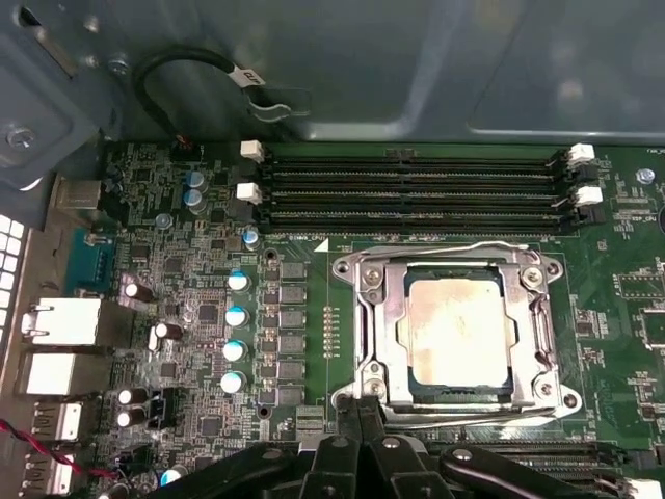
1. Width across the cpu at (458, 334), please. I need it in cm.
4.4cm
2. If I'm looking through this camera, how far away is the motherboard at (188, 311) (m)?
0.178m
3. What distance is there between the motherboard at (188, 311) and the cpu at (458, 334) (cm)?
11.4cm
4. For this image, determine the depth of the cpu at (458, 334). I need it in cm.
16.8cm
